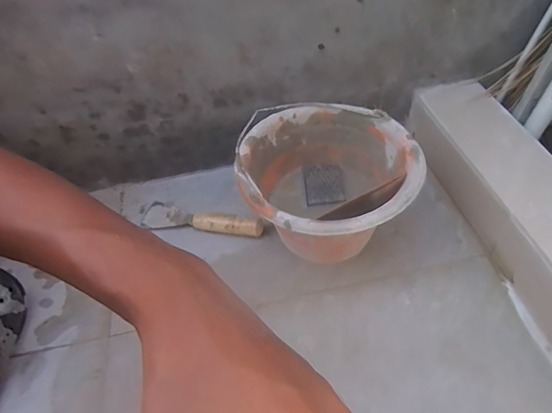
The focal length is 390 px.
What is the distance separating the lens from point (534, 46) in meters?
0.686

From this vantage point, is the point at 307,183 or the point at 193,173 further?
the point at 193,173

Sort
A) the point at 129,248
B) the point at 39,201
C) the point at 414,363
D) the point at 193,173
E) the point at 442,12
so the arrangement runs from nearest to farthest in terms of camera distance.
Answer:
the point at 129,248 < the point at 39,201 < the point at 414,363 < the point at 442,12 < the point at 193,173

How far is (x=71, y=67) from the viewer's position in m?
0.585

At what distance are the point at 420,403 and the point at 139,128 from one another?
60.8 cm

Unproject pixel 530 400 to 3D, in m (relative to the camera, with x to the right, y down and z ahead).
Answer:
(0.310, 0.236, 0.477)

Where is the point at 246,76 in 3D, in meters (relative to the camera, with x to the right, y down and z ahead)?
(-0.051, -0.221, 0.666)

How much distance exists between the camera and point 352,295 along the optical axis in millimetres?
585

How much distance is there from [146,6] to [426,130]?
21.24 inches

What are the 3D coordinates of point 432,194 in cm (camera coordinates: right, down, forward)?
(28.3, -2.2, 71.2)

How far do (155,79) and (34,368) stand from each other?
0.464 metres

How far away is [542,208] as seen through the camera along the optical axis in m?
0.559

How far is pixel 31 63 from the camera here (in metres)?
0.566

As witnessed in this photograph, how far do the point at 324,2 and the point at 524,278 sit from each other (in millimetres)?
497

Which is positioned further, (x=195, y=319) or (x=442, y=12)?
(x=442, y=12)

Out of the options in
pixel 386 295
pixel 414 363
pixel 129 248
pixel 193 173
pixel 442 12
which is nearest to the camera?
pixel 129 248

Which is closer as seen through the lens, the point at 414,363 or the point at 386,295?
the point at 414,363

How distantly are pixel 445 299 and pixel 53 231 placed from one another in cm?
52.6

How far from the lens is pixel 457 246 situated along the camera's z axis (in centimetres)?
62.3

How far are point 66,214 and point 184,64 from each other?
1.558 ft

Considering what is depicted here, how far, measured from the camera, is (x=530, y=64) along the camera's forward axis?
701 millimetres

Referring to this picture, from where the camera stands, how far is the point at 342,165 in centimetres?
67.0

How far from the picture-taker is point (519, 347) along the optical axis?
0.523 m
